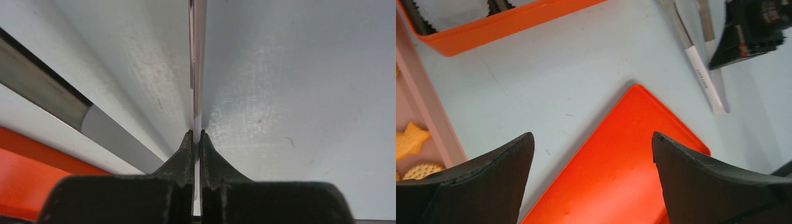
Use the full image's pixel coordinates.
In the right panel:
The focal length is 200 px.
### The gripper needs to line up with the cookies located at column 410, row 139; what side-to-side move does that take? (Unit: cm) Reply in plain English.
Measured sideways from the fingers, the position of the cookies located at column 410, row 139 is 22.6 cm left.

### The gripper needs to line up with the orange lid located at column 630, row 158; what side-to-side move does that take? (Unit: cm) Reply in plain English.
Measured sideways from the fingers, the position of the orange lid located at column 630, row 158 is 6.2 cm right.

### Along the line the hand is pointing, how far ahead of the fingertips does the orange lid located at column 630, row 158 lie? (Unit: cm) Reply in plain English.
The axial distance from the jaws to the orange lid located at column 630, row 158 is 7.5 cm.

### Suppose you drive the end effector forward by 7 cm. Would you still come up short of the cookies located at column 410, row 139? Reply YES or NO.
NO

